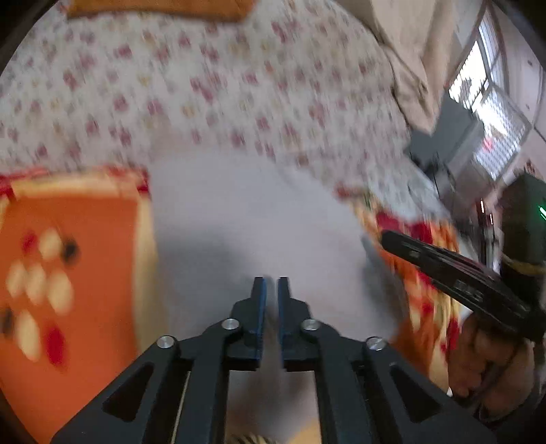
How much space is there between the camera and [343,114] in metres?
0.462

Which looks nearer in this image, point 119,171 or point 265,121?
point 119,171

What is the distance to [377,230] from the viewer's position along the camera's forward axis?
38.0 centimetres

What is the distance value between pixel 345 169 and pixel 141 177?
0.452 m

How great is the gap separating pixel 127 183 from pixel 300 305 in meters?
0.295

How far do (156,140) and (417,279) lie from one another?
1.695 feet

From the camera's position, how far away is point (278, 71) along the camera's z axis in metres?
0.351

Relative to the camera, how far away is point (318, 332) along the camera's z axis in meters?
0.075

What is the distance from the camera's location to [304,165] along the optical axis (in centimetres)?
43.2

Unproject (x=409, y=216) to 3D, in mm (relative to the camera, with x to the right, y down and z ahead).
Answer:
(334, -30, 436)

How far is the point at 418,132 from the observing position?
644mm

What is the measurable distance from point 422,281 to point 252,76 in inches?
20.32

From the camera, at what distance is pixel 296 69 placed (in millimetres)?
361

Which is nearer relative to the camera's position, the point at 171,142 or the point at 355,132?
the point at 171,142

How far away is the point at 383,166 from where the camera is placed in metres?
0.560

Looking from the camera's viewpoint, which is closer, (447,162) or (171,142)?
(171,142)

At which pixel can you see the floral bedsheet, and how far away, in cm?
(170, 85), 25.7 cm

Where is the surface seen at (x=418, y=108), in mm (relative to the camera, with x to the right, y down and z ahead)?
(549, -455, 553)
